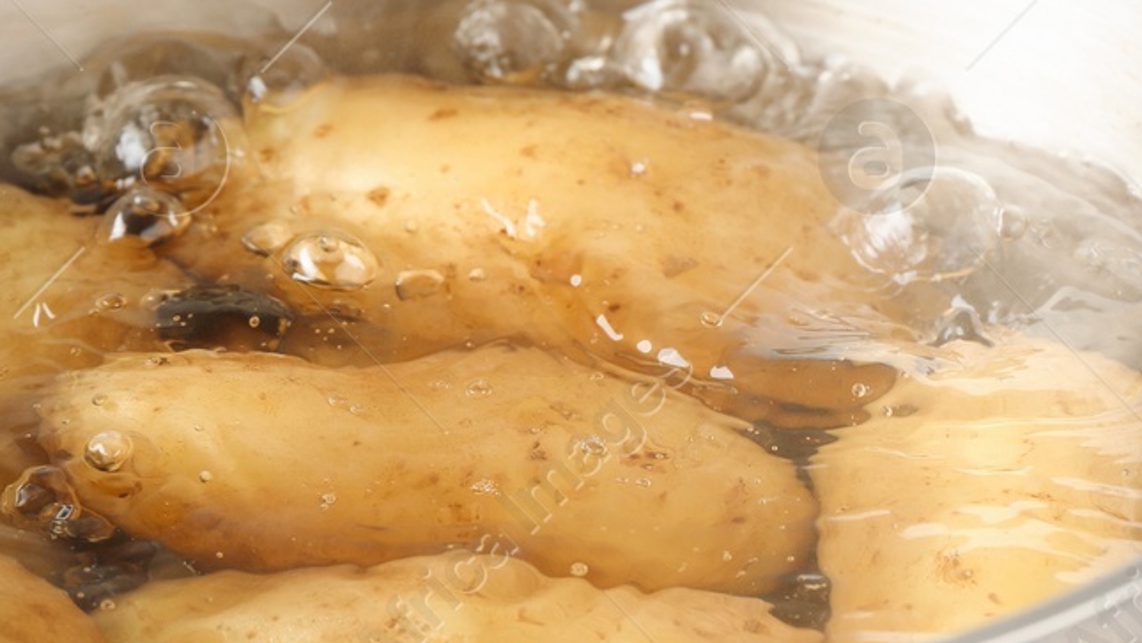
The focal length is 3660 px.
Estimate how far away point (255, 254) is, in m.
0.549
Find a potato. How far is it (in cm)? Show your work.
Location: (429, 466)
Endpoints: (43, 433), (815, 507)
Size in the image = √((815 - 43)² + (507 - 433)²) = 776 px
Actual size ≈ 10.3 cm
Depth = focal length · actual size / size in the image = 3660 · 10.3 / 776 = 48.6 cm
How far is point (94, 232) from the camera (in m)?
0.547
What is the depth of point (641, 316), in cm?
53.2
